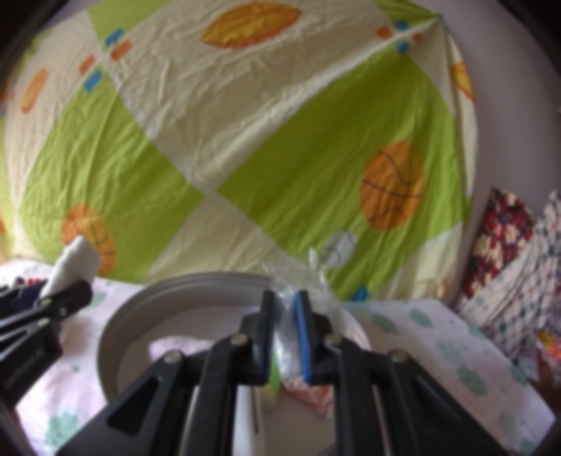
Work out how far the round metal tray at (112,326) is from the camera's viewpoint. 152 millimeters
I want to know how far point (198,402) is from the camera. 44 millimeters
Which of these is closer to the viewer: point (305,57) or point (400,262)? point (305,57)
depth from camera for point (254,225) 335 millimeters
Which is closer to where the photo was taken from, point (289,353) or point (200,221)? point (289,353)
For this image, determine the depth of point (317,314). 101 millimeters
